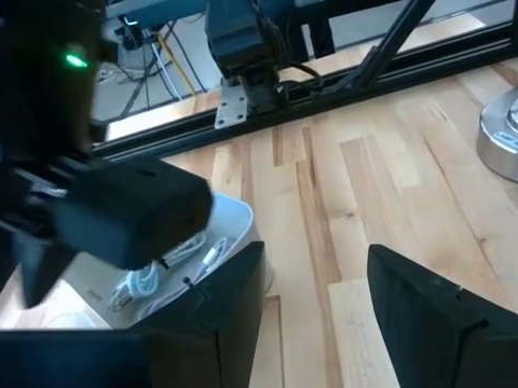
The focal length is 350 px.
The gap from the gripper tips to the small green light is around 12.9 centimetres.
